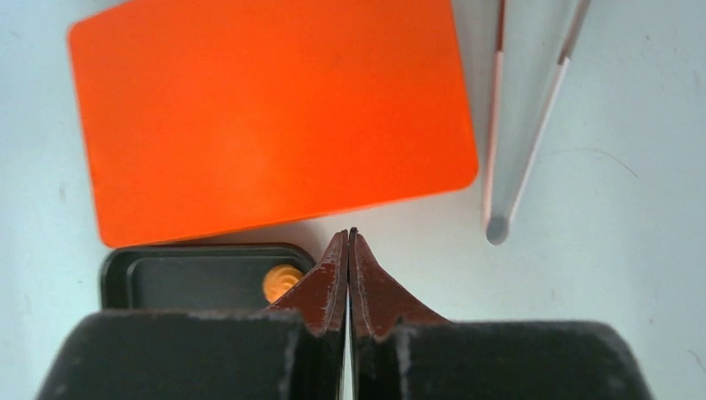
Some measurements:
i need the depth for the spot at x=307, y=236
Use a full sentence. From the lens, the spot at x=307, y=236 is about 35.2cm away.
I'm trying to tell which is farther from the camera, the spot at x=481, y=287 or the spot at x=5, y=393. Use a full sentence. For the spot at x=481, y=287 versus the spot at x=5, y=393, the deeper object is the spot at x=5, y=393.
the depth at the spot at x=675, y=235? Use a full sentence. Seen from the camera, the spot at x=675, y=235 lies at a depth of 28.0cm.
How far from the camera would you say the spot at x=77, y=87 is? Use a full sentence. The camera sees the spot at x=77, y=87 at a depth of 33.0cm.
Please tell me whether the spot at x=314, y=300 or the spot at x=603, y=127 is farther from the camera. Use a full sentence. Given the spot at x=314, y=300 and the spot at x=603, y=127, the farther one from the lens is the spot at x=603, y=127.
Distance of the spot at x=314, y=300 relative to the spot at x=603, y=127? Use a full sentence. The vector from the spot at x=603, y=127 to the spot at x=314, y=300 has a length of 29.5cm.
